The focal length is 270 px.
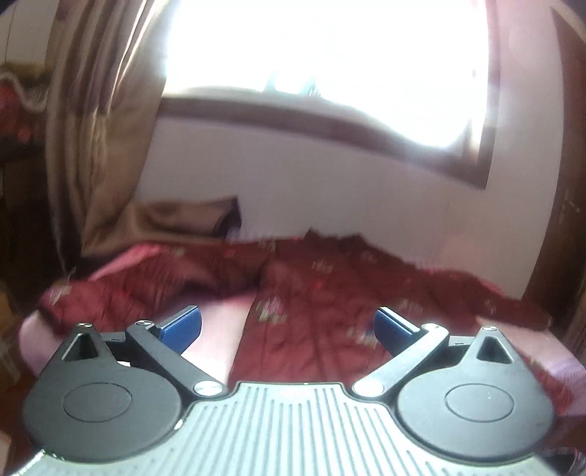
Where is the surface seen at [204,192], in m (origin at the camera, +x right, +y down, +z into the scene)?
(-0.258, -0.160, 0.785)

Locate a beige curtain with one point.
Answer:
[95, 121]

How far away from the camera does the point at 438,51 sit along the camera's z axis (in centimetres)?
68.7

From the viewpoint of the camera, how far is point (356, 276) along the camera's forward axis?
59.2cm

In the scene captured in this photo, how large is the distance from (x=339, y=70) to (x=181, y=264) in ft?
2.470

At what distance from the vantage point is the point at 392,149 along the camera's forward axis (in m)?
0.748

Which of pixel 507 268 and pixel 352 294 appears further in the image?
pixel 507 268

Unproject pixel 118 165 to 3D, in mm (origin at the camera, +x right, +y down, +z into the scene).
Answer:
(-502, -235, 657)

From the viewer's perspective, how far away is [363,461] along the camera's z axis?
3.8 centimetres

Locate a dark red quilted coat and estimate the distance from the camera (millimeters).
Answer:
[322, 311], 418 millimeters

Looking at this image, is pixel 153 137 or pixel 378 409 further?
pixel 153 137

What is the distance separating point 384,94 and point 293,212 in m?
0.497

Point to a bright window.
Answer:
(329,48)

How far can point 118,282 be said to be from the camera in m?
0.354

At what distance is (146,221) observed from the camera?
689mm

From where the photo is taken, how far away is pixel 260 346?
1.059ft

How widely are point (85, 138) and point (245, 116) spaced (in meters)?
0.460

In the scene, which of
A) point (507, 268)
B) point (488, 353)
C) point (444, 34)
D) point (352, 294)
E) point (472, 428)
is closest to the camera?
point (472, 428)

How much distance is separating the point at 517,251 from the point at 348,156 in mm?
841

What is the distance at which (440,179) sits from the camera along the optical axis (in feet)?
2.540
